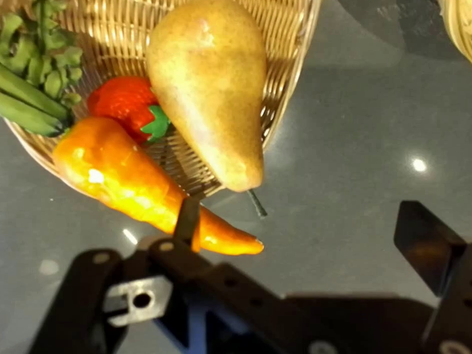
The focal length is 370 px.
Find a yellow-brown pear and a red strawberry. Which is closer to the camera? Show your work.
Yellow-brown pear: pixel (212, 84), depth ≈ 17.4 cm
Red strawberry: pixel (119, 103), depth ≈ 20.6 cm
Comparison: 17.4 < 20.6
Closer: yellow-brown pear
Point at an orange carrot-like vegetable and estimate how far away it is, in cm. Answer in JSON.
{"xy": [122, 181], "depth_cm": 18.5}
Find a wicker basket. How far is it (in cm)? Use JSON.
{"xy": [112, 25], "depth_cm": 22.0}
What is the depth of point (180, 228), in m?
0.128
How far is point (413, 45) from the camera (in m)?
0.256
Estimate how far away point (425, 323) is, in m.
0.086
